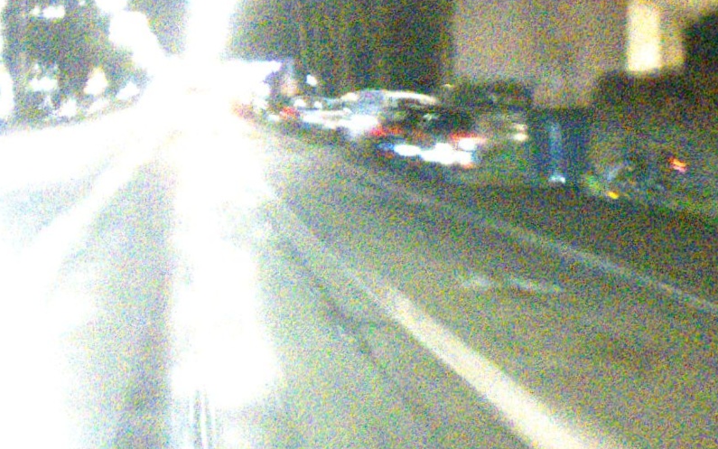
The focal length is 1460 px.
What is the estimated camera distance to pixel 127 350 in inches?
343

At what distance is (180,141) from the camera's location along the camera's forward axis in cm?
5900

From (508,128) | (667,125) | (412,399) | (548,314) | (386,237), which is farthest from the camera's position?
(508,128)

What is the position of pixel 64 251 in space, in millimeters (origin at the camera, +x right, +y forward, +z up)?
(-2883, 14173, -266)

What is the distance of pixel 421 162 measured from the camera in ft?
99.5

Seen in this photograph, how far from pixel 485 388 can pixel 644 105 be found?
14938 millimetres

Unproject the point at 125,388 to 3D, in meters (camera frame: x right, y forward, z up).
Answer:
(-1.24, 7.75, -0.83)

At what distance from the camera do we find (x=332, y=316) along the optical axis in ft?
34.3

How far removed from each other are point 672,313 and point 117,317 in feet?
13.6

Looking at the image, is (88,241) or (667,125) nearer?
(88,241)

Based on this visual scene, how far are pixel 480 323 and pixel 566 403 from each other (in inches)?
105

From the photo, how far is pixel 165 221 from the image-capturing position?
1768cm

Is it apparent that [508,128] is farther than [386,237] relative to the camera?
Yes

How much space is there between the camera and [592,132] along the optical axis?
24965 mm

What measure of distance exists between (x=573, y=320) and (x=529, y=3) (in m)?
63.7

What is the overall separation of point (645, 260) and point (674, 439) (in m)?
7.11

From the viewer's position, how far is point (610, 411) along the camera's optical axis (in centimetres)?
747

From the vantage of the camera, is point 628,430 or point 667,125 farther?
point 667,125

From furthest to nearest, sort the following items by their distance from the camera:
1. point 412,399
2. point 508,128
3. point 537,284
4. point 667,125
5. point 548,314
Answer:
point 508,128
point 667,125
point 537,284
point 548,314
point 412,399

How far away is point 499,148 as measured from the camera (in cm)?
2831

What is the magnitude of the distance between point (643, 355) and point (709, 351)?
394mm

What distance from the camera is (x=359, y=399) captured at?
7.59 meters

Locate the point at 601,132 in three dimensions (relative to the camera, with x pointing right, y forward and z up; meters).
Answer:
(4.00, 24.65, 1.46)
